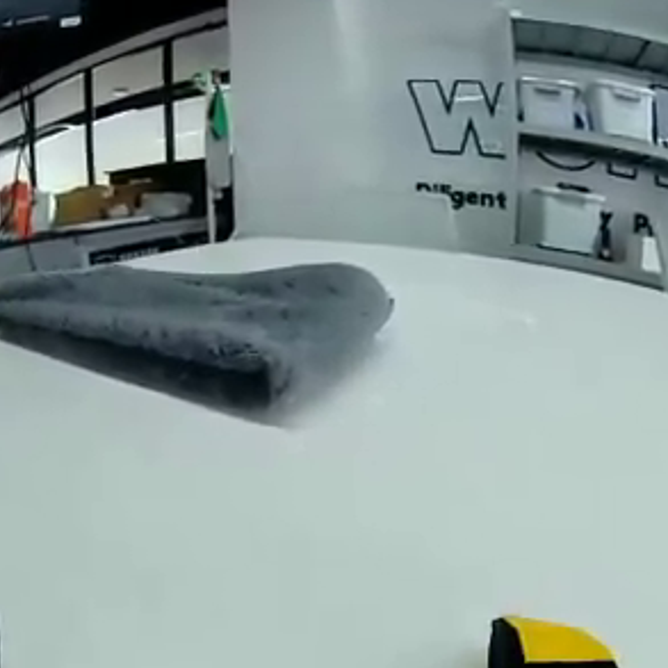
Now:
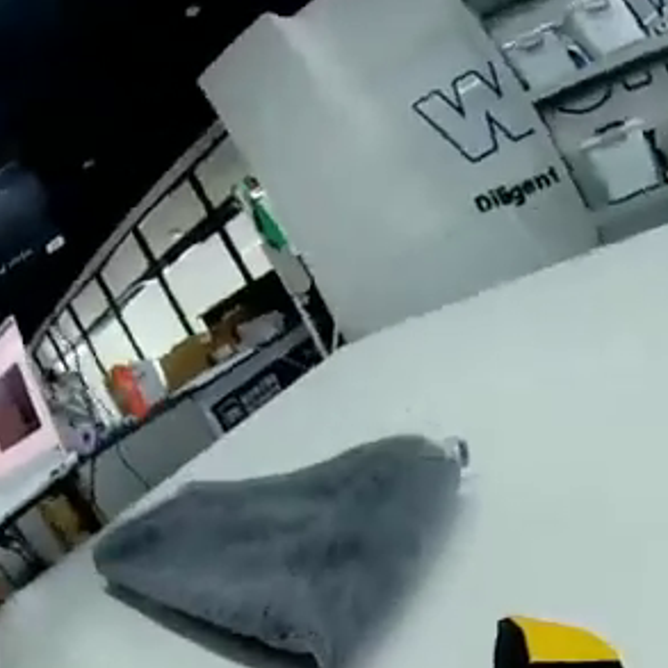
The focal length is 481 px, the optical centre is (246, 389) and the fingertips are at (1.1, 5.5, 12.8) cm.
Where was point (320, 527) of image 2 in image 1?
[266, 302]
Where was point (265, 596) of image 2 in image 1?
[212, 328]
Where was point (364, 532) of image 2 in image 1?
[317, 309]
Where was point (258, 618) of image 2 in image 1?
[206, 340]
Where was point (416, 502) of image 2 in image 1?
[363, 308]
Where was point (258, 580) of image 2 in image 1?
[201, 321]
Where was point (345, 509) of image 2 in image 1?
[292, 296]
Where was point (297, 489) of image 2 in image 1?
[230, 284]
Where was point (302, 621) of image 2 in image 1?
[259, 342]
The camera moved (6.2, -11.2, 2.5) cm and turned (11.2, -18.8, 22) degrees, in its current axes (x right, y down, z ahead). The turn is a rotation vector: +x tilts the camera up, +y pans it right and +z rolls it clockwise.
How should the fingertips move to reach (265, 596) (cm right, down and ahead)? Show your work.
Same point in image 1: (212, 328)
Lens distortion: too large to triangulate
Depth by eye: about 26.6 cm
Right of the camera: about 1.2 cm
Down from the camera: about 12.2 cm
From the fingertips = (right, down, depth) - fingertips = (1.2, 12.2, 26.6) - (1.1, 5.5, 12.8) = (0.1, 6.7, 13.8) cm
If I closed now, would that point be between the fingertips? no
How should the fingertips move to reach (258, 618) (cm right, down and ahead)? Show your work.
Same point in image 1: (206, 340)
Lens distortion: too large to triangulate
Depth by eye: about 25.7 cm
Right of the camera: about 0.7 cm
Down from the camera: about 13.3 cm
From the fingertips = (right, down, depth) - fingertips = (0.7, 13.3, 25.7) - (1.1, 5.5, 12.8) = (-0.4, 7.8, 12.9) cm
If I closed now, would that point be between the fingertips? no
